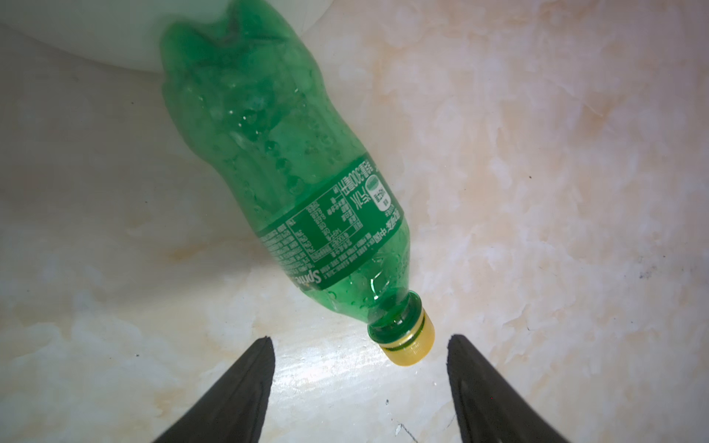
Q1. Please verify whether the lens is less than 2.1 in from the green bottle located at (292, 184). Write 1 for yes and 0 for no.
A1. 0

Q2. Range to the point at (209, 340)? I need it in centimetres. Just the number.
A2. 13.5

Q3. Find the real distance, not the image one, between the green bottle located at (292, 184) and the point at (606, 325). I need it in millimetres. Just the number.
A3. 301

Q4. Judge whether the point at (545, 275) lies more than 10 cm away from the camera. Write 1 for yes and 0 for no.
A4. 1

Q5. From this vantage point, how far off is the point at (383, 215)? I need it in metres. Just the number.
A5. 0.101

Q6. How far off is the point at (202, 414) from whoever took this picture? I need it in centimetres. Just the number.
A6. 6.0

